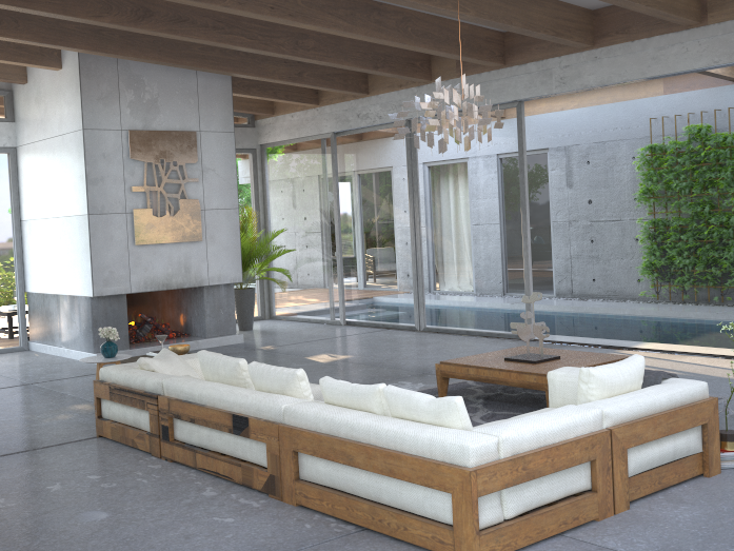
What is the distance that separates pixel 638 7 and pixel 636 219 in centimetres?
658

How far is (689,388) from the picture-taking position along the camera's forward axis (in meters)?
5.12

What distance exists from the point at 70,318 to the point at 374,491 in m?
7.57

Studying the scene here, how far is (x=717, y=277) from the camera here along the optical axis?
1338cm

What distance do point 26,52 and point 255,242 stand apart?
4.02 meters

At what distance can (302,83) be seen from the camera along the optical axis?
38.2 feet

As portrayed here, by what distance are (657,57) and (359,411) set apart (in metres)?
6.01

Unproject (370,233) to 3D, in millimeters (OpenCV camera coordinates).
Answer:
(40, -579, 12831)

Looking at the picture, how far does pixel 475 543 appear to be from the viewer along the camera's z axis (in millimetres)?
3985

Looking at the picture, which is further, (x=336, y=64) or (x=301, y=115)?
(x=301, y=115)

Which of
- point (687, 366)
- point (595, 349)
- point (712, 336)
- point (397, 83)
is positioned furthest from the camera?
point (397, 83)

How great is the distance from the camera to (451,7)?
328 inches

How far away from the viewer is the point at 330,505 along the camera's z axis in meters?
4.72

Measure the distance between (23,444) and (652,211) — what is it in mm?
10229

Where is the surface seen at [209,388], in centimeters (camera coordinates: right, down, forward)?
(-96, 69, 566)

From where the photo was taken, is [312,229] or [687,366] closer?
[687,366]

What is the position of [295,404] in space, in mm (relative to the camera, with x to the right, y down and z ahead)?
(-385, 688, 5012)

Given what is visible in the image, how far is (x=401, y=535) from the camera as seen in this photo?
14.2 ft

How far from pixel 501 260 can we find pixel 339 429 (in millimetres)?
6730

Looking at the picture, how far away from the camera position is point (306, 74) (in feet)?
38.4

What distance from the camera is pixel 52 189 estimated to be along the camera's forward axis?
11.2 m

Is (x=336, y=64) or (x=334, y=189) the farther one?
(x=334, y=189)

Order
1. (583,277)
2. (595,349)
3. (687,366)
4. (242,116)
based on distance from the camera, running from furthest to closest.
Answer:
(583,277), (242,116), (595,349), (687,366)
